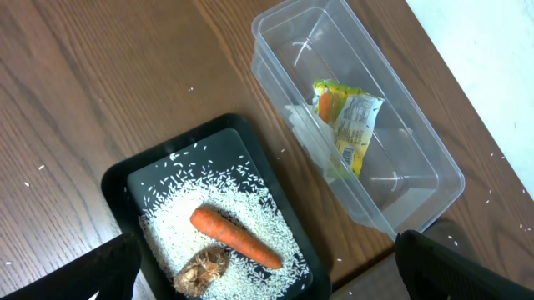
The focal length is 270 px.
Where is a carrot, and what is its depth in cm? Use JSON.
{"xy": [209, 222], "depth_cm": 33.2}
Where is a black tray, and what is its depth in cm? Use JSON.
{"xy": [125, 207], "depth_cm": 33.5}
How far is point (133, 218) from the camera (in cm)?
33.6
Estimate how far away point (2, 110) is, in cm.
33.0
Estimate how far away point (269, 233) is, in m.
0.371
